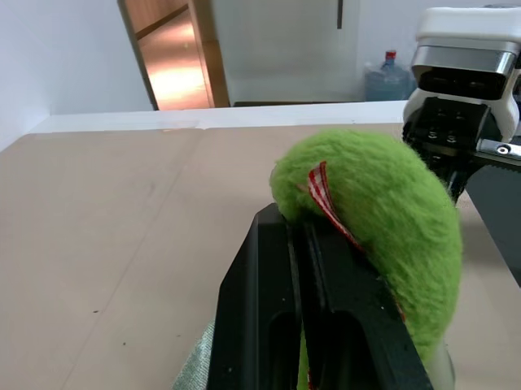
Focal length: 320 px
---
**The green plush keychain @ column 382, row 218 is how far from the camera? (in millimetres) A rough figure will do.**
67 millimeters

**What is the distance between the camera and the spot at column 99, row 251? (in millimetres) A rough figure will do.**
368 millimeters

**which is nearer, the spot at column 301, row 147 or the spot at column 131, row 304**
the spot at column 301, row 147

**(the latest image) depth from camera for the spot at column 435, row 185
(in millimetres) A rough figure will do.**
69 millimeters

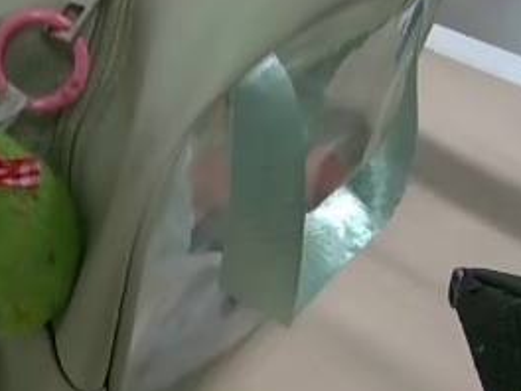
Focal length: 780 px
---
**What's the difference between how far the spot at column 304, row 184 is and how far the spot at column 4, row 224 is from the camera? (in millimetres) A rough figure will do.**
28 millimeters

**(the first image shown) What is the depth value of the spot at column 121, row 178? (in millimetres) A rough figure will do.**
480 millimeters

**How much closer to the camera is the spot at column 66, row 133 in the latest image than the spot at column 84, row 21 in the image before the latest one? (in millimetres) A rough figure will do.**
635 millimeters

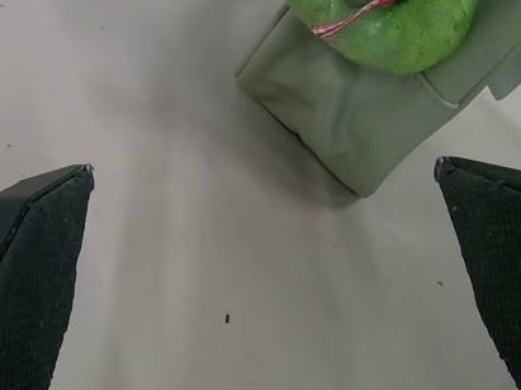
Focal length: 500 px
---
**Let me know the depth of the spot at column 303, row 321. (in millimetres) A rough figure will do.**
200 millimeters

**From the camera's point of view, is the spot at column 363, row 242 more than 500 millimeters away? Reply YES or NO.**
NO

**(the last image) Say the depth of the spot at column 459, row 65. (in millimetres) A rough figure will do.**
207 millimeters

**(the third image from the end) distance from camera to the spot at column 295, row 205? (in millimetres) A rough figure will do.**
76 millimeters

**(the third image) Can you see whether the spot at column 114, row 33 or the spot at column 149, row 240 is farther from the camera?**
the spot at column 114, row 33

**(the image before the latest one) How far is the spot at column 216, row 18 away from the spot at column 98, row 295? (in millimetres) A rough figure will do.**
70 millimeters

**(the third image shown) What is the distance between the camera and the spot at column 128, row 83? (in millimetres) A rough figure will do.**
235 millimeters

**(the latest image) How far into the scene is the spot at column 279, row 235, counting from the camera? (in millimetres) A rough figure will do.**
220 millimeters

